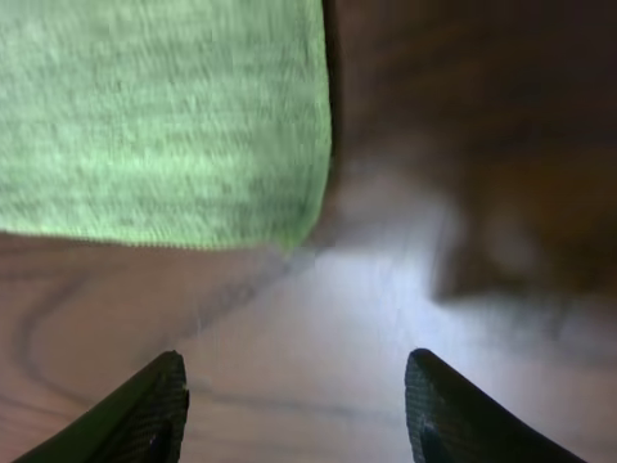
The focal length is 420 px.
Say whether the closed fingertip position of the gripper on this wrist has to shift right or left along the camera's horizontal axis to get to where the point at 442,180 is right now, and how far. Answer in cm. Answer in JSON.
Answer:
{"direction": "right", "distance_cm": 3.4}

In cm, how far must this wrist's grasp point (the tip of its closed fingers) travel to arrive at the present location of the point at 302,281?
3.3

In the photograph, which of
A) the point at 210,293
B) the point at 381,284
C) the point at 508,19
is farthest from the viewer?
the point at 210,293

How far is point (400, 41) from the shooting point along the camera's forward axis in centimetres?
8.8

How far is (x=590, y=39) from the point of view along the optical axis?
7.6 centimetres

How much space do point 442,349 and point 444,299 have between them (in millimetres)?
15

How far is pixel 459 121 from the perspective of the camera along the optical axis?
0.090 m

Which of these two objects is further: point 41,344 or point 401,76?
point 41,344

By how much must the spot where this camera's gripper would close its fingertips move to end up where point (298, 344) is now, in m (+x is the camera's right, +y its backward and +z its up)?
(0.001, -0.035, -0.001)

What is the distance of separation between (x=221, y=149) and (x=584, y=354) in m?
0.101

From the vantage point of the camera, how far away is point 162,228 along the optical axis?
0.130m

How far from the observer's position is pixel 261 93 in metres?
0.102

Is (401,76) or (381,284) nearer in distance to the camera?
(401,76)

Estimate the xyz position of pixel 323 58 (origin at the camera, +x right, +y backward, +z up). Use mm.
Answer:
(3, -93, 39)

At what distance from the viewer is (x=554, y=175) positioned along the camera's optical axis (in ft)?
0.284

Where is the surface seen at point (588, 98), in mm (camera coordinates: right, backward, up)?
(52, -80, 25)

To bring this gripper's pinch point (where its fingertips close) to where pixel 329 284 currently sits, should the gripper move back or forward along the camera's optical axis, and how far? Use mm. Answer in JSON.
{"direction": "forward", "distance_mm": 22}

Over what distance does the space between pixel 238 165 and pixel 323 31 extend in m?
0.040

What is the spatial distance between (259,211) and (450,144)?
53mm

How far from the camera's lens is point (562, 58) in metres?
0.079

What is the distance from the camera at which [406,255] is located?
0.105m

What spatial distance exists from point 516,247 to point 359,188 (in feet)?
0.124

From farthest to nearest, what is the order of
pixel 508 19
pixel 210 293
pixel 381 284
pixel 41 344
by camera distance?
pixel 41 344 → pixel 210 293 → pixel 381 284 → pixel 508 19

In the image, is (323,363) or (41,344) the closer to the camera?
(323,363)

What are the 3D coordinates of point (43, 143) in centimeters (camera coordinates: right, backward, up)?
(-8.8, -13.4, 2.9)

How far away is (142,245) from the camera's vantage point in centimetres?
14.0
